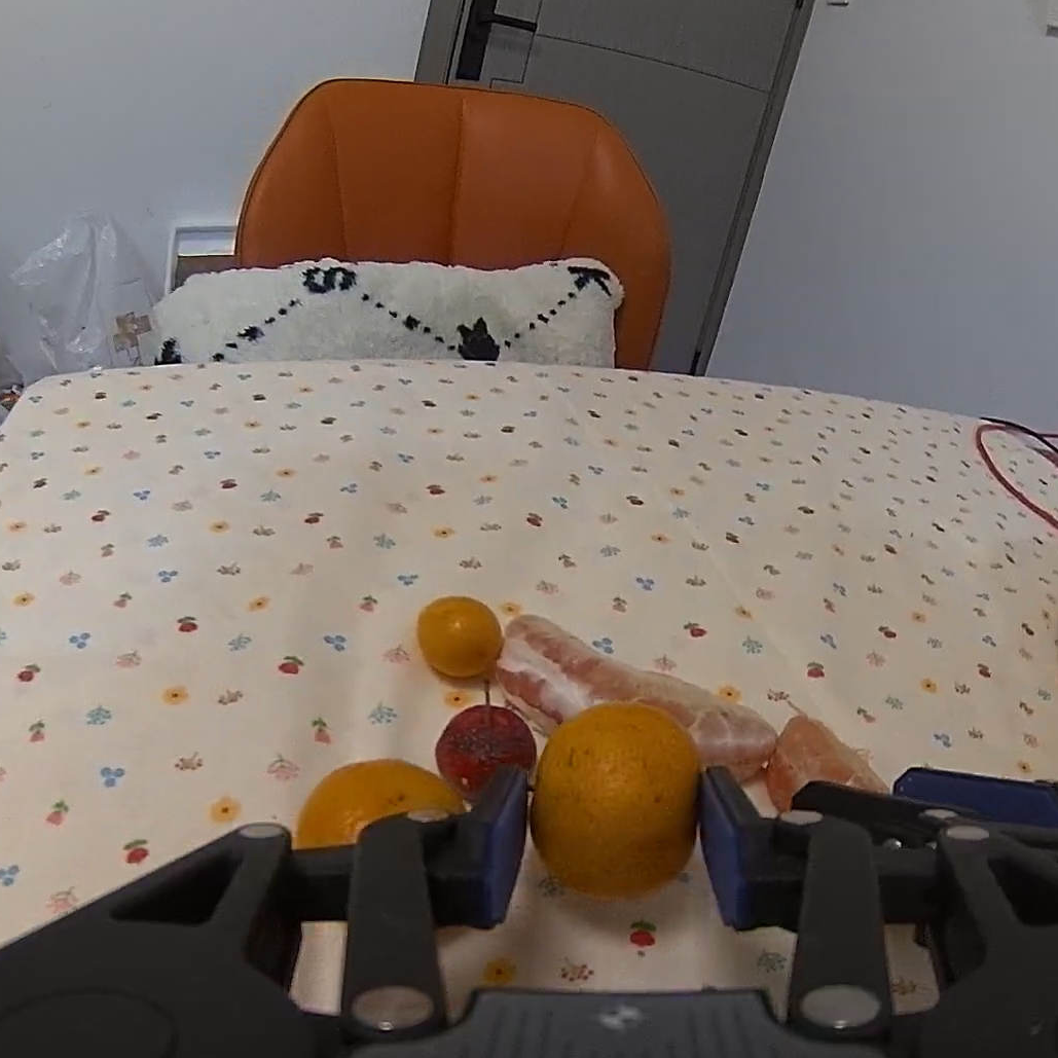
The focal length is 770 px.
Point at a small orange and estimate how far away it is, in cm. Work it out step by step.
Position in the image: (459, 632)
Edge pixels: (417, 637), (502, 637)
Apparent size = 502 - 417 = 85 px
Actual size ~ 2.5 cm
Depth = focal length * actual size / apparent size = 770 * 2.5 / 85 = 22.6 cm
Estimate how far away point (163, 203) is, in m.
1.288
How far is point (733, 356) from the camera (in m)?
1.905
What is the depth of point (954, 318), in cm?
121.1
